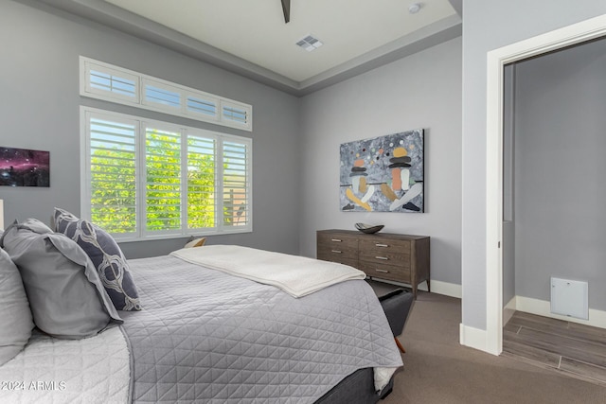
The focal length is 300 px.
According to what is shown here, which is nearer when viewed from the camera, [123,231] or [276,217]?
[123,231]

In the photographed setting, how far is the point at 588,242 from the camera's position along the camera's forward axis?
109 inches

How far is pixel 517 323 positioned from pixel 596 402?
1.20 metres

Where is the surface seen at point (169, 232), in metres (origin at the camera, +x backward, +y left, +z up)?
(-3.73, 1.63, -0.37)

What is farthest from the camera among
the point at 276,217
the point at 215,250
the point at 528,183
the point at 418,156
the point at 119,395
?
the point at 276,217

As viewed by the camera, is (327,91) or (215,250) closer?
(215,250)

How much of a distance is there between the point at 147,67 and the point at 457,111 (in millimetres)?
3657

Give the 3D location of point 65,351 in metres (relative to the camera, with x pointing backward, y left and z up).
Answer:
(-0.90, 0.70, -0.44)

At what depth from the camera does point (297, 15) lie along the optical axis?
10.6 feet

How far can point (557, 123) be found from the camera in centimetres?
295

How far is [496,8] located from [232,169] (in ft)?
11.1

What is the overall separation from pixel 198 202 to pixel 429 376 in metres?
3.19

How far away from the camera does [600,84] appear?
271 cm

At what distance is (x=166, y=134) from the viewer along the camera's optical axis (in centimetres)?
372

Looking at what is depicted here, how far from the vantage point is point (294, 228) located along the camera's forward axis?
17.2 feet

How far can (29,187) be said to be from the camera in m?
2.83

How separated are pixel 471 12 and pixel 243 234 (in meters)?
3.62

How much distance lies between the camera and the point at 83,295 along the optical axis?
100 centimetres

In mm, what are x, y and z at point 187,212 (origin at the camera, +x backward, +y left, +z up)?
(-3871, 1472, -132)

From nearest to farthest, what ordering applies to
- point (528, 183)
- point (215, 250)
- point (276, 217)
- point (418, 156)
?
point (215, 250) → point (528, 183) → point (418, 156) → point (276, 217)

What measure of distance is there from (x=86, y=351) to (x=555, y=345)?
304 cm

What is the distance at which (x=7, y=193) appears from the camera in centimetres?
272
